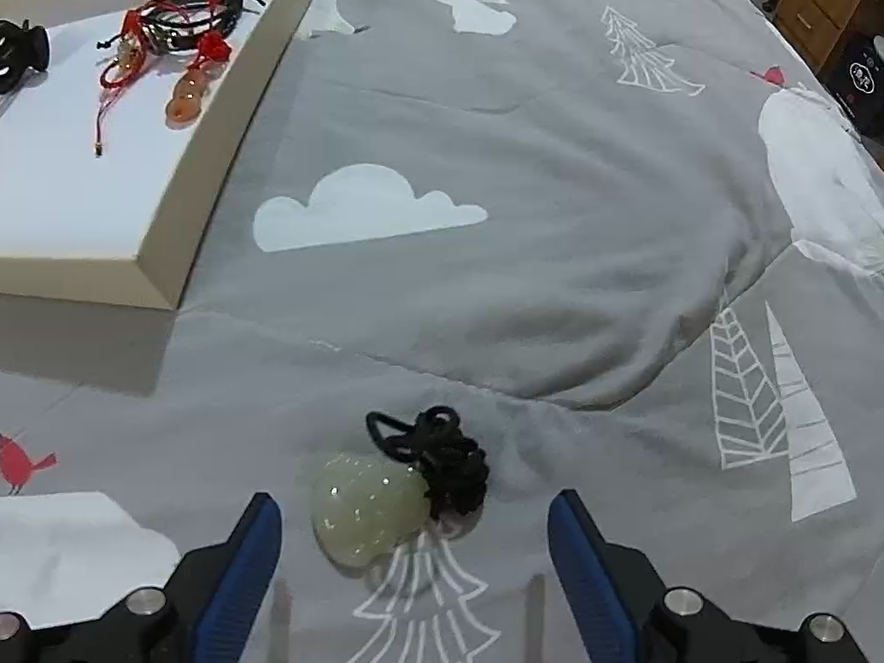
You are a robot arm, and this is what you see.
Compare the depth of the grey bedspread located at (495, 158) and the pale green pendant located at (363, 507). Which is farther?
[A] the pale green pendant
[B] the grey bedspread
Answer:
B
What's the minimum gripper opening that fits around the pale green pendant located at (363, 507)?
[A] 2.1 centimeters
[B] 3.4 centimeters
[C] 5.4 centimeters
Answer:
B
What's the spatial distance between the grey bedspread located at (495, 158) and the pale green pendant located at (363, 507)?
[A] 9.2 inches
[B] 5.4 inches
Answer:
B
